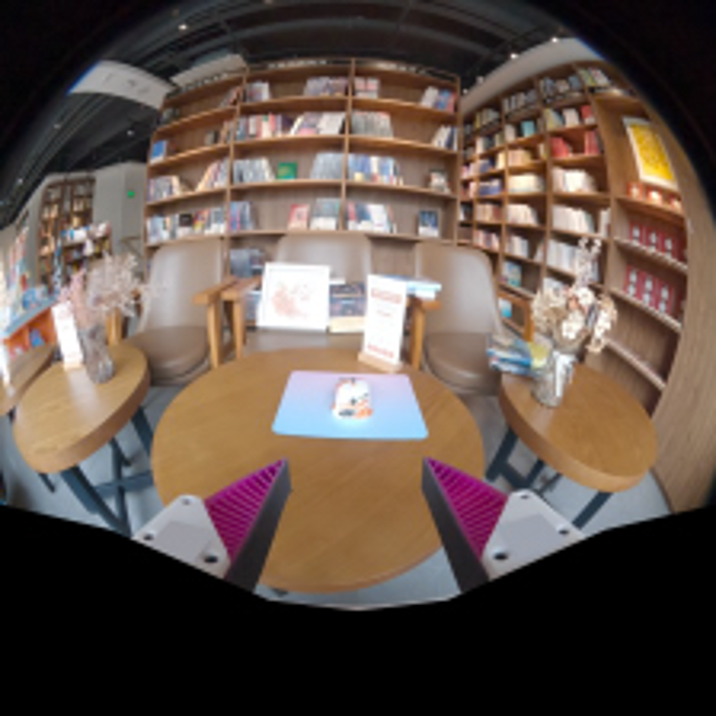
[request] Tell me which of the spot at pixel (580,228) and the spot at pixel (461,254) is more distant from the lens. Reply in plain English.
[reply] Of the spot at pixel (580,228) and the spot at pixel (461,254), the one with the larger depth is the spot at pixel (580,228).
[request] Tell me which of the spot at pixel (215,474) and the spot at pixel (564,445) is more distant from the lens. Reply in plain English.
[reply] Of the spot at pixel (215,474) and the spot at pixel (564,445), the one with the larger depth is the spot at pixel (564,445).
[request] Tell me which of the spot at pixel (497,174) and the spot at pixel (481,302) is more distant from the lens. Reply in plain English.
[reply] Of the spot at pixel (497,174) and the spot at pixel (481,302), the one with the larger depth is the spot at pixel (497,174).
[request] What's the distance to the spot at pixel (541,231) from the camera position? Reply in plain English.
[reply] Relative to the camera, the spot at pixel (541,231) sits at a depth of 2.18 m.
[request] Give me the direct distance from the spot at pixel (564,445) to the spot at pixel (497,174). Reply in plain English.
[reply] Measured point to point, the spot at pixel (564,445) and the spot at pixel (497,174) are 3.52 m apart.
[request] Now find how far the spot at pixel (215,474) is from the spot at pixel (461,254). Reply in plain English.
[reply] Measured point to point, the spot at pixel (461,254) and the spot at pixel (215,474) are 1.31 m apart.
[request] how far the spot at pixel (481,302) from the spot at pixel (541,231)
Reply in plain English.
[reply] Measured point to point, the spot at pixel (481,302) and the spot at pixel (541,231) are 1.89 m apart.
